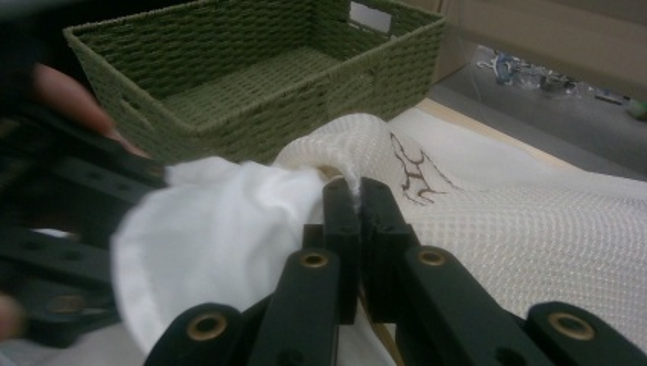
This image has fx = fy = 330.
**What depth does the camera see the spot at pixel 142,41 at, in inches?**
15.7 inches

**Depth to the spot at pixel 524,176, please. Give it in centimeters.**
37.5 centimeters

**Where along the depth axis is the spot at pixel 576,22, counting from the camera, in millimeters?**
1141 millimeters

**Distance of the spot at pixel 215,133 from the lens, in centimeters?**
24.7 centimeters

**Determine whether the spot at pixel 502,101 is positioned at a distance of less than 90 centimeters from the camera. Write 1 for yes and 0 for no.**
0

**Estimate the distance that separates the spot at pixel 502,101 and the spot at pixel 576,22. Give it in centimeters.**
50.4 centimeters

